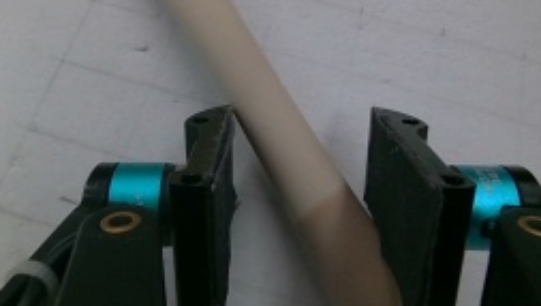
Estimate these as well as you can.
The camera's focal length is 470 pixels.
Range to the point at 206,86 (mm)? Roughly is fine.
120 mm
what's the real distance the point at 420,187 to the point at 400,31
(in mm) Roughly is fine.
74 mm
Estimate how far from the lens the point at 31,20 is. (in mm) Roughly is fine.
121 mm
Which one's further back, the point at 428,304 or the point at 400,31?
The point at 400,31
